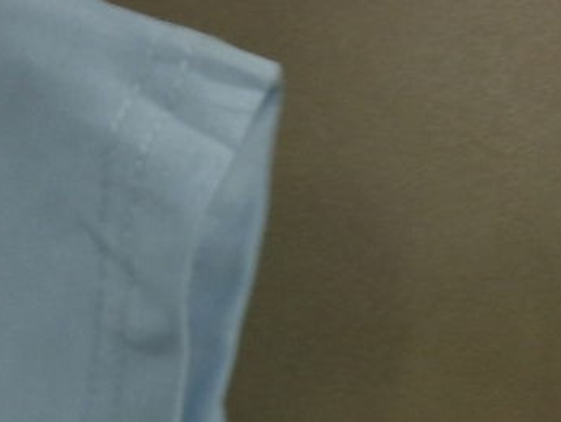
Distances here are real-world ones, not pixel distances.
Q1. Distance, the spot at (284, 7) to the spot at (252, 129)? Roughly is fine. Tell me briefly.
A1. I get 3 centimetres.

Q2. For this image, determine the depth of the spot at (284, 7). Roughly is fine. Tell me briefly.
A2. The camera is 16 centimetres from the spot at (284, 7).

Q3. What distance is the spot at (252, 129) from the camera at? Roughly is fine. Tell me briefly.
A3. Estimated at 16 centimetres.

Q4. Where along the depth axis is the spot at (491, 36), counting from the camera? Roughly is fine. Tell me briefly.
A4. It's 17 centimetres away.

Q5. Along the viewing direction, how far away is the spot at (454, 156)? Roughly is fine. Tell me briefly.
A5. I'd estimate 16 centimetres.

